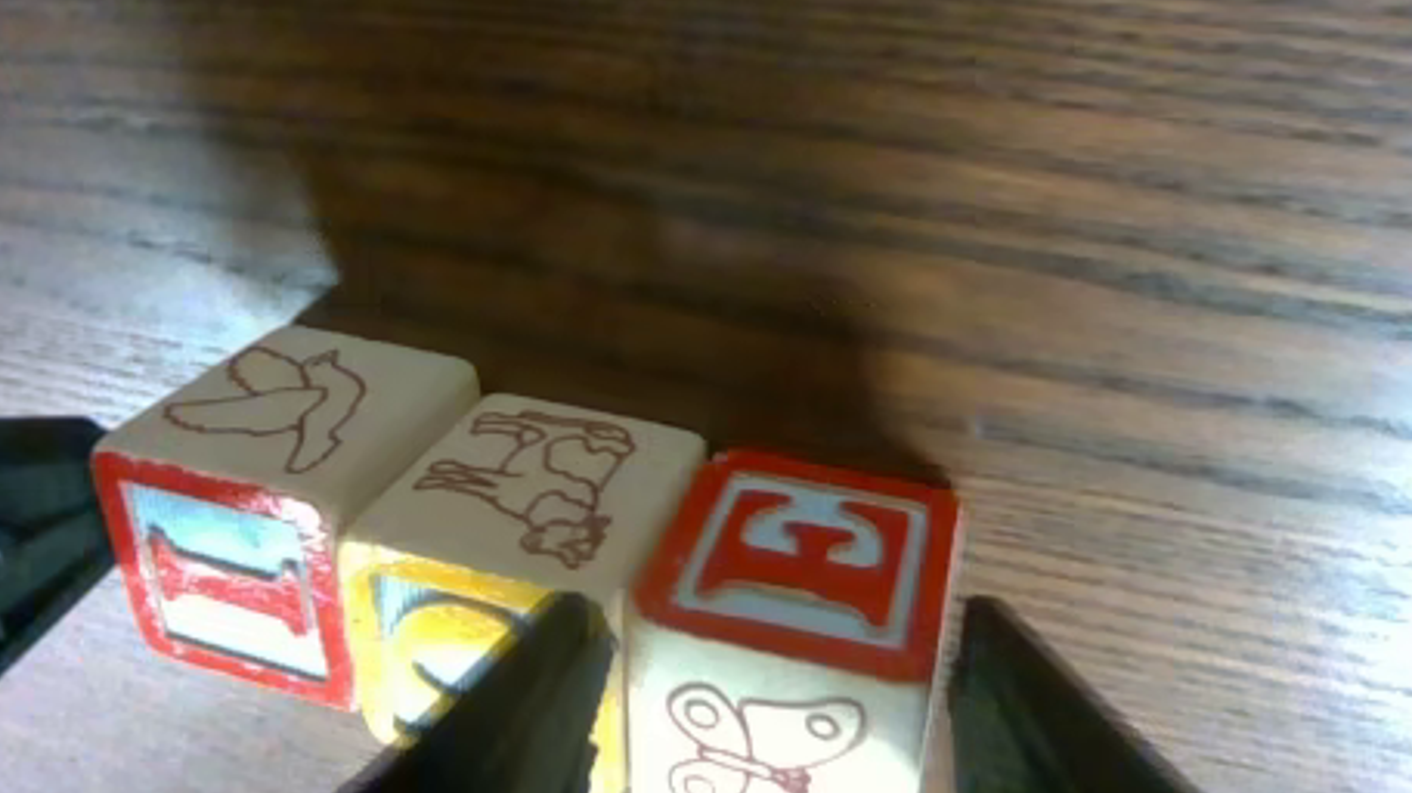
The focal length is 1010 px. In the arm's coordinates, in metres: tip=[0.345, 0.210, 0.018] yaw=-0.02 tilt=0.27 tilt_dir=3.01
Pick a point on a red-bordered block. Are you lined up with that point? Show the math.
Red-bordered block: pixel (800, 562)
Where the gripper would land: (766, 645)
Error right in the image ~ 0.002 m
Error up in the image ~ 0.005 m
Image right, in the arm's axes = (cos(yaw), sin(yaw)) = (cos(-0.02), sin(-0.02)) = (1.000, -0.020)
Image up, in the arm's axes = (-sin(yaw), cos(yaw)) = (0.020, 1.000)
Move = error right * image right + error up * image up = 0.002 * (1.000, -0.020) + 0.005 * (0.020, 1.000) = (0.002, 0.005) m
Target = tip + move = (0.345, 0.210) + (0.002, 0.005) = (0.347, 0.215) m
Length of the move = sqrt(0.002**2 + 0.005**2) = 0.005 m
Lined up (within 0.02 m)? 0.005 < 0.02, so yes
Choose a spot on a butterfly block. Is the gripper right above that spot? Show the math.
Butterfly block: pixel (258, 460)
Where the gripper would land: (766, 645)
Error right in the image ~ -0.054 m
Error up in the image ~ 0.012 m
Image right, in the arm's axes = (cos(yaw), sin(yaw)) = (cos(-0.02), sin(-0.02)) = (1.000, -0.020)
Image up, in the arm's axes = (-sin(yaw), cos(yaw)) = (0.020, 1.000)
Move = error right * image right + error up * image up = -0.054 * (1.000, -0.020) + 0.012 * (0.020, 1.000) = (-0.054, 0.013) m
Target = tip + move = (0.345, 0.210) + (-0.054, 0.013) = (0.291, 0.223) m
Length of the move = sqrt((-0.054)**2 + 0.013**2) = 0.056 m
Lined up (within 0.02 m)? 0.056 >= 0.02, so no
